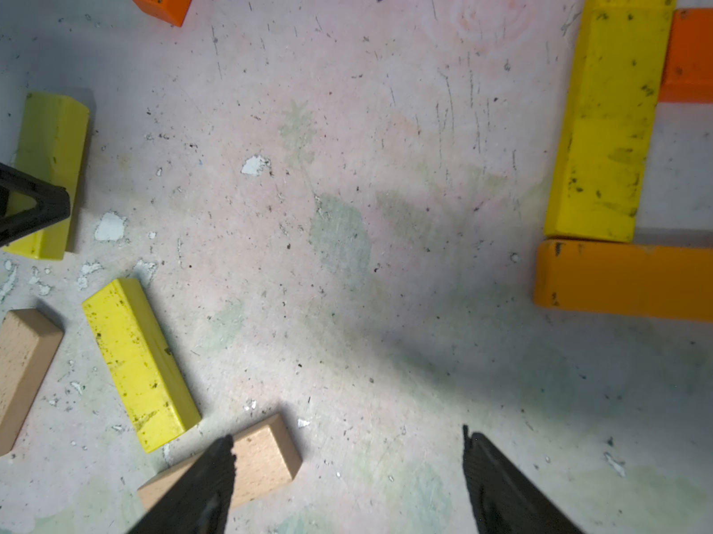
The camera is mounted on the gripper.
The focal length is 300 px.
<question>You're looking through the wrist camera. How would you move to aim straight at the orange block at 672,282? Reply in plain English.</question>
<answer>Depth aside, aligning with the orange block at 672,282 needs a move of 5.3 inches to the right and 1.2 inches up.</answer>
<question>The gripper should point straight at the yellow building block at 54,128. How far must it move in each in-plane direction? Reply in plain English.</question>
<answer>Aligning the claw with the yellow building block at 54,128 in the gripper frame takes 6.4 inches to the left and 3.2 inches up.</answer>
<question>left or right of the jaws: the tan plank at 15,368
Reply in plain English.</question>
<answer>To reach the tan plank at 15,368, the hand has to go left.</answer>
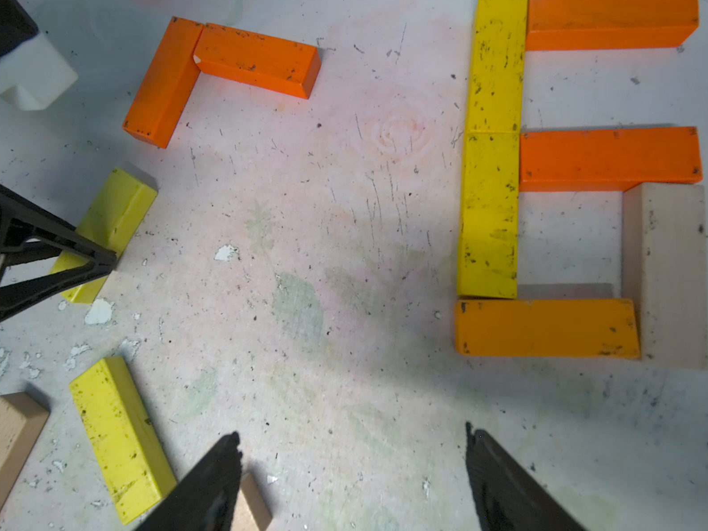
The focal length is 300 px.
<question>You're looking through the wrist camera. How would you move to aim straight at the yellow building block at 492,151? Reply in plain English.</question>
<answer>Depth aside, aligning with the yellow building block at 492,151 needs a move of 3.3 inches to the right and 2.7 inches up.</answer>
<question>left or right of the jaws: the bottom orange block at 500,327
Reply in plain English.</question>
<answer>To reach the bottom orange block at 500,327, the hand has to go right.</answer>
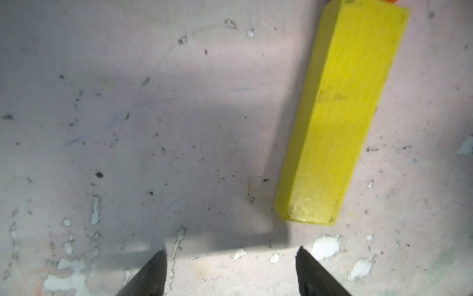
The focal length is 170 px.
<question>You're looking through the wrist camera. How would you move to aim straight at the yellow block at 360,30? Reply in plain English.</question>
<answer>Depth aside, aligning with the yellow block needs a move of 1.9 inches to the right and 3.9 inches up.</answer>
